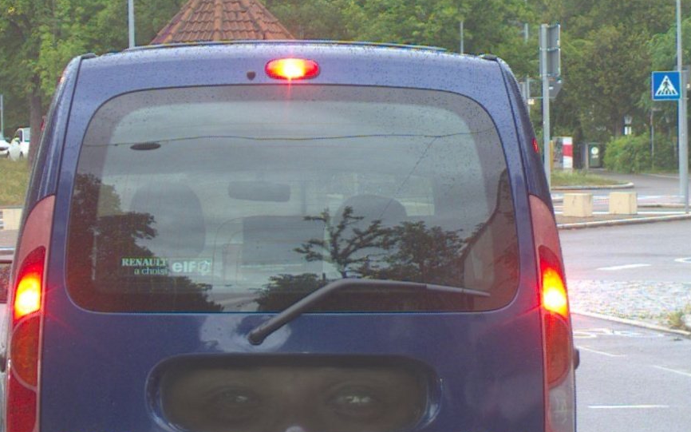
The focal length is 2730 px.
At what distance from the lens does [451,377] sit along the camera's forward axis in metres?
7.07

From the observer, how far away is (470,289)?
23.1 feet

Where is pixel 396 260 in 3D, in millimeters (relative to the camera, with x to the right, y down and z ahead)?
(136, 117, 7191)

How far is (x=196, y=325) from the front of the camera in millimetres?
7010

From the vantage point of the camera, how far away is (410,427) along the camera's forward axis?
23.1ft

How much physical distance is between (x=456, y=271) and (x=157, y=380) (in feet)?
2.74

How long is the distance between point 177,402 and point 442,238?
3.02 ft

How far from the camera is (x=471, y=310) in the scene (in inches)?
278

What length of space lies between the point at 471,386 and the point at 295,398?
1.51 feet

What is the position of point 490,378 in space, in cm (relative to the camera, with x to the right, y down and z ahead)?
(38, 42, 709)

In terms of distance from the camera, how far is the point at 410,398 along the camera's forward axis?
278 inches

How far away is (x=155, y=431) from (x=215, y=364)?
0.23 metres

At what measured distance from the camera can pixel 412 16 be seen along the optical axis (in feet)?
262

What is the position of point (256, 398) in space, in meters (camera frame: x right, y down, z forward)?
(-0.23, 0.46, 7.02)

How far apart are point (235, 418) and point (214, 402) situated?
0.09 meters

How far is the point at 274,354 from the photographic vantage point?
710 centimetres

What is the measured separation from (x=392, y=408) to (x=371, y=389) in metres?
0.07

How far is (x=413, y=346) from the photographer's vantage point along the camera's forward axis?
7.05m
